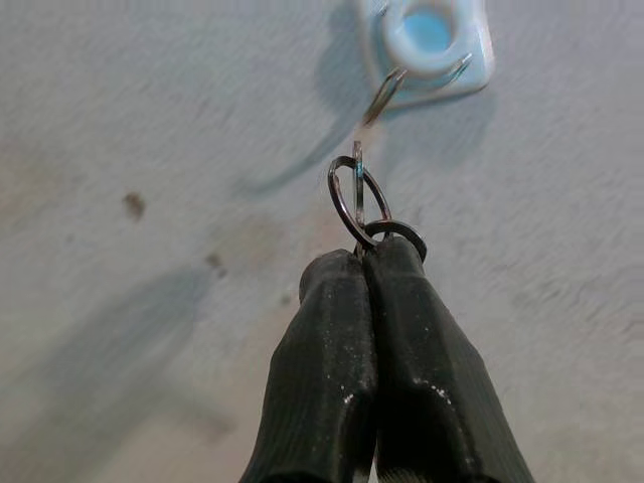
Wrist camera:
The distance separating the surface at (340,40) and the surface at (293,164) is roughly 5 cm.
The z-distance from the camera to the metal hook at pixel (384,96) is 15 cm.
The camera is separated from the surface at (456,189) by 15 cm.
